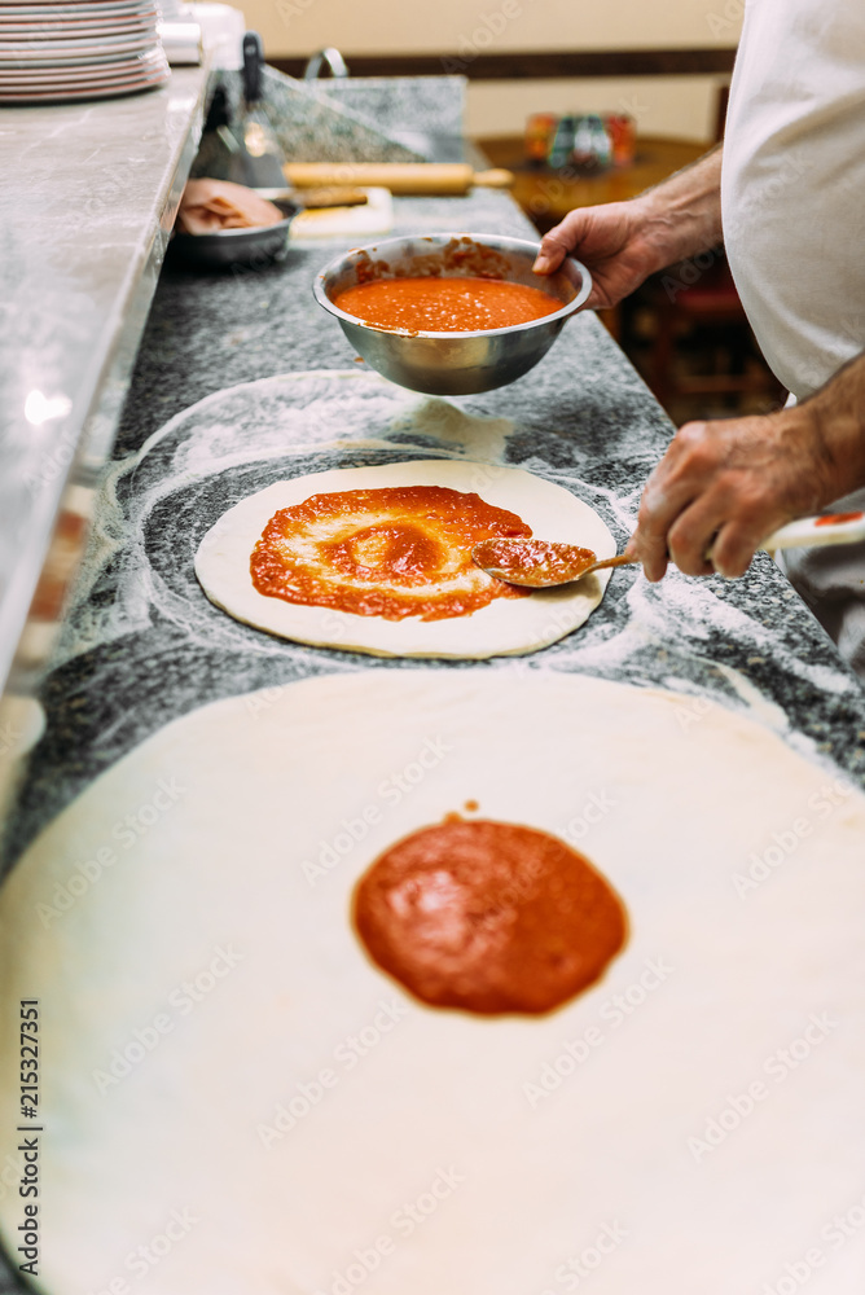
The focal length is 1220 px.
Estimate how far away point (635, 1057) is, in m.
0.61
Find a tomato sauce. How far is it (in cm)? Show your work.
Position in the image: (385, 553)
Endpoints: (250, 558), (530, 532)
Apparent size = √((530 - 250)² + (558 - 532)²) = 281 px
Actual size ≈ 20.6 cm
Depth = focal length × actual size / apparent size = 1220 × 20.6 / 281 = 89.4 cm
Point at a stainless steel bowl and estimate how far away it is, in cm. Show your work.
Position in the image: (452, 347)
Endpoints: (317, 301), (584, 303)
Apparent size = √((584 - 317)² + (303 - 301)²) = 267 px
Actual size ≈ 22.2 cm
Depth = focal length × actual size / apparent size = 1220 × 22.2 / 267 = 101.4 cm
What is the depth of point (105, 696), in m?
0.78
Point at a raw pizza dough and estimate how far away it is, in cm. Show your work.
Position in the image: (413, 633)
Endpoints: (196, 567), (611, 556)
Apparent size = √((611 - 196)² + (567 - 556)²) = 415 px
Actual size ≈ 29.1 cm
Depth = focal length × actual size / apparent size = 1220 × 29.1 / 415 = 85.5 cm
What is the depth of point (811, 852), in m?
0.69
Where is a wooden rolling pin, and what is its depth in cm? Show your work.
Position in the image: (396, 175)
Endpoints: (285, 172), (513, 180)
Apparent size = √((513 - 285)² + (180 - 172)²) = 228 px
Actual size ≈ 33.1 cm
Depth = focal length × actual size / apparent size = 1220 × 33.1 / 228 = 177.1 cm
